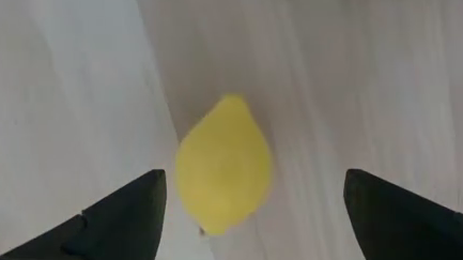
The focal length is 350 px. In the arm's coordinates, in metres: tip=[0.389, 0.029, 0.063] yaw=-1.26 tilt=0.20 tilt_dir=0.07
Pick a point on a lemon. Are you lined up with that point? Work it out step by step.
Lemon: pixel (224, 164)
Spot straight below the gripper: (248, 162)
Error right in the picture ≈ -0.010 m
Error up in the picture ≈ 0.000 m
Picture right, in the arm's axes = (cos(yaw), sin(yaw)) = (cos(-1.26), sin(-1.26)) = (0.306, -0.952)
Picture up, in the arm's axes = (-sin(yaw), cos(yaw)) = (0.952, 0.306)
Move = error right × picture right + error up × picture up = -0.010 × (0.306, -0.952) + 0.000 × (0.952, 0.306) = (-0.003, 0.010) m
New position = tip + move = (0.389, 0.029) + (-0.003, 0.010) = (0.386, 0.039) m
Distance to move = √((-0.003)² + 0.010²) = 0.010 m
Lined up (within 0.02 m)? 0.010 < 0.02, so yes
